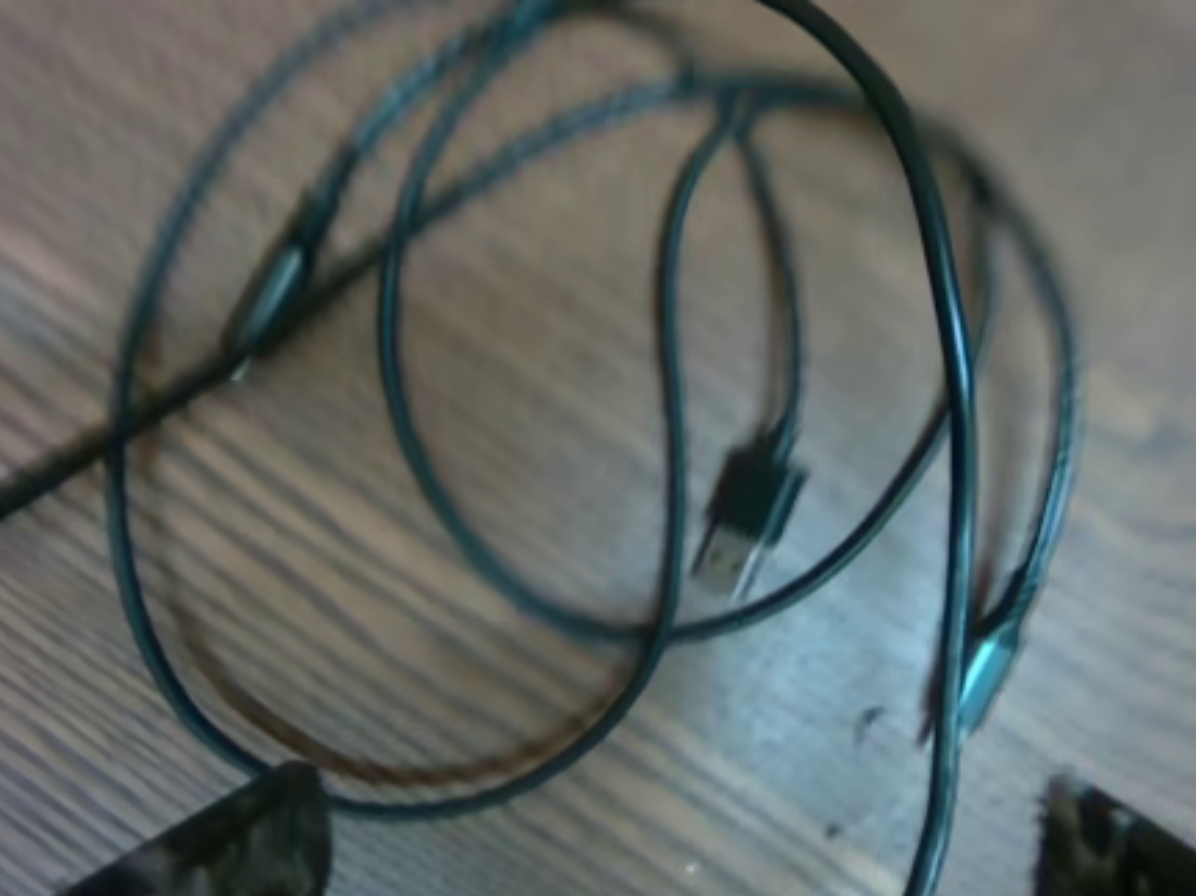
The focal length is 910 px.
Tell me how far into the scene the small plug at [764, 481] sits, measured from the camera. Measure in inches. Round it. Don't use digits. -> Eight inches
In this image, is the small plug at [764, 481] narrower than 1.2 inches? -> Yes
